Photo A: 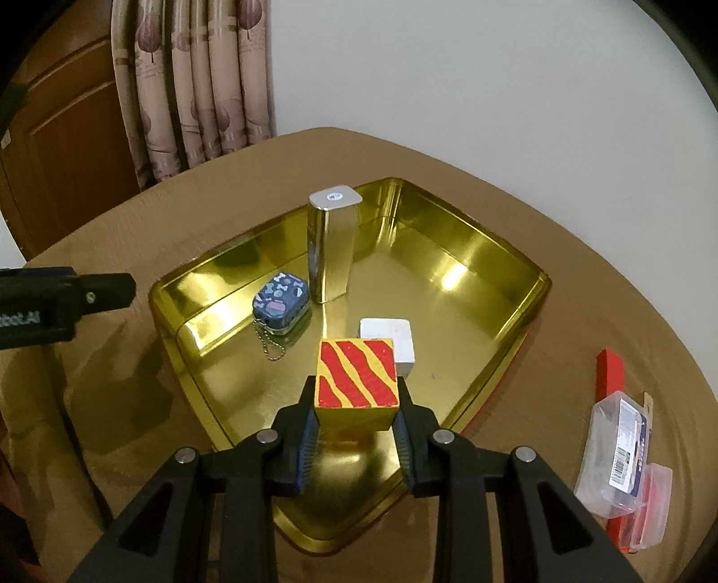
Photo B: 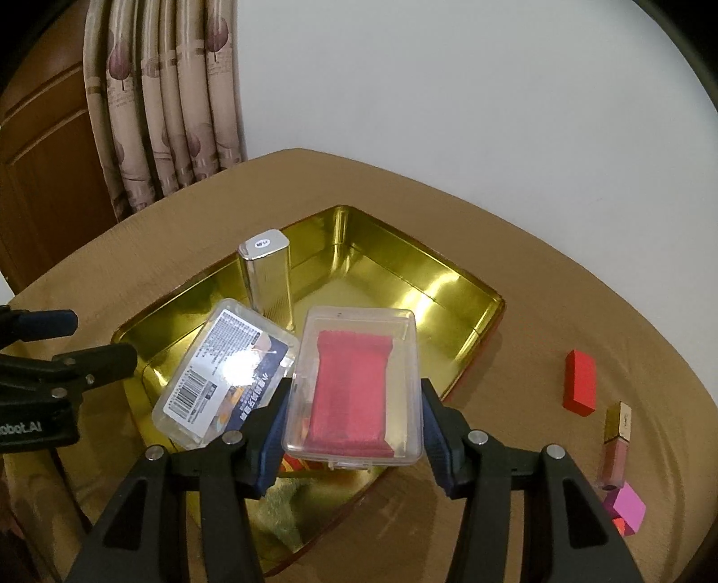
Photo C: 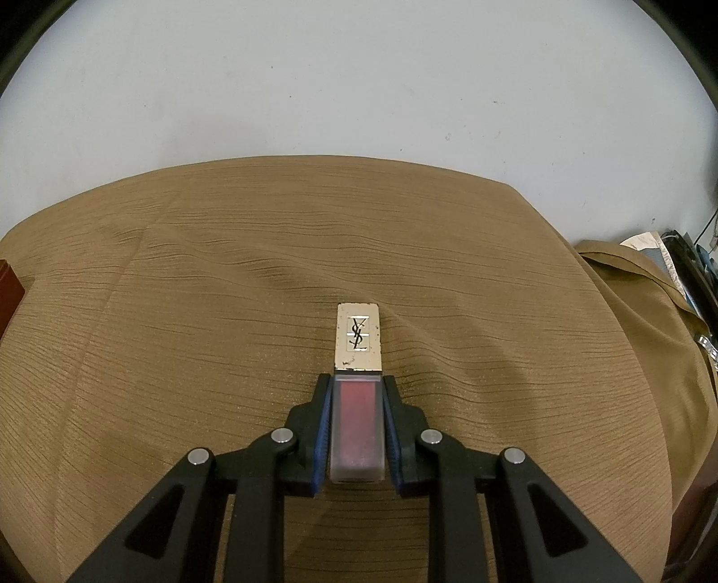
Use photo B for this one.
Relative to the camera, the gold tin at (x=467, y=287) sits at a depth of 8.5 inches.
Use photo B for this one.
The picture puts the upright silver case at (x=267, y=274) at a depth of 7.0 inches.
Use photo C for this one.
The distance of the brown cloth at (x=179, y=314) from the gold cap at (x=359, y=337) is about 5.2 inches.
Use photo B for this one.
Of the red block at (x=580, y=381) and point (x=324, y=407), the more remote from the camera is the red block at (x=580, y=381).
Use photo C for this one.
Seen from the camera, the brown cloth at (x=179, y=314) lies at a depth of 6.4 inches.
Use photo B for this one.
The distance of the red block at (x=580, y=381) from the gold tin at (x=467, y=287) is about 5.8 inches.
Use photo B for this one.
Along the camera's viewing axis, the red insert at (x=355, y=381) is 4.0 inches out.
